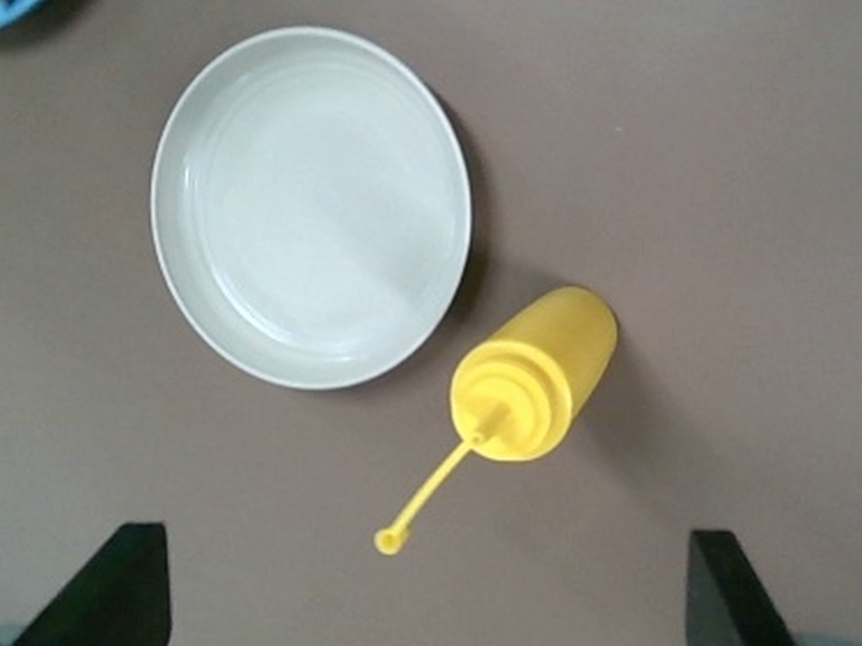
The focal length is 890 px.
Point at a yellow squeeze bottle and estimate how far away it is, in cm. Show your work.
Location: (535, 374)
Edge pixels: (452, 386), (529, 462)
Apparent span = √((529 − 452)² + (462 − 386)²) = 108 px
Real span ≈ 4.0 cm
Depth = focal length × real span ÷ apparent span = 890 × 4.0 ÷ 108 = 33.0 cm
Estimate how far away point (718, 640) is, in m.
0.13
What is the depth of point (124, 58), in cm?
54.7
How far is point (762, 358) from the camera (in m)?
0.44
